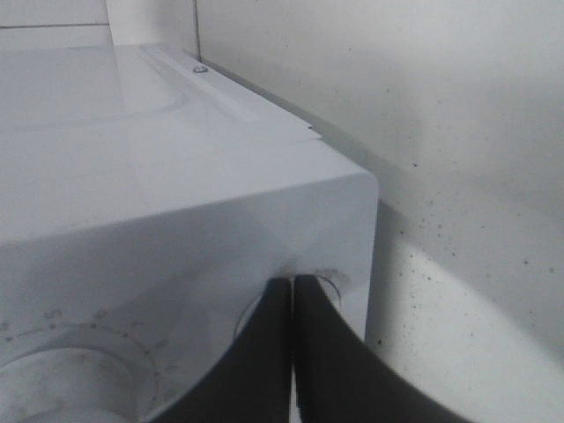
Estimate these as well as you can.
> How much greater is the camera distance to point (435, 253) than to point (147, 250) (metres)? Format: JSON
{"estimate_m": 0.030}
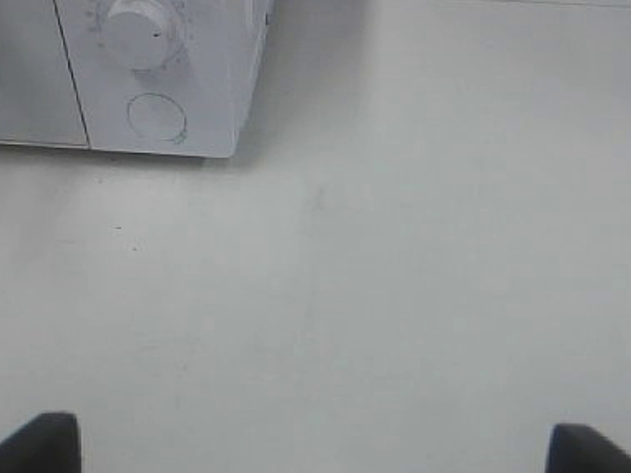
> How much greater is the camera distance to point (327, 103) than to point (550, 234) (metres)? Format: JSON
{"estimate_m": 0.093}
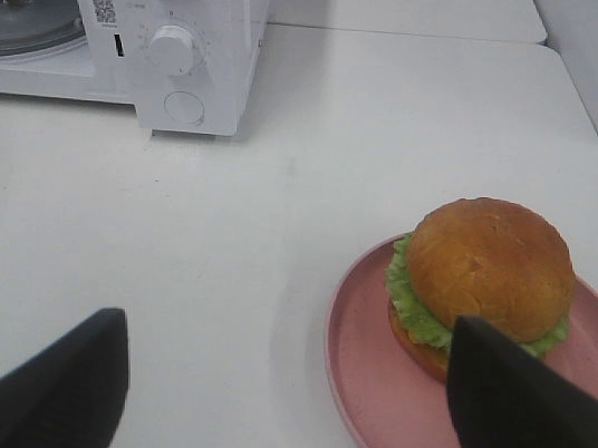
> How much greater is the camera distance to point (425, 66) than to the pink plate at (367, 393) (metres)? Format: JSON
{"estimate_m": 0.259}
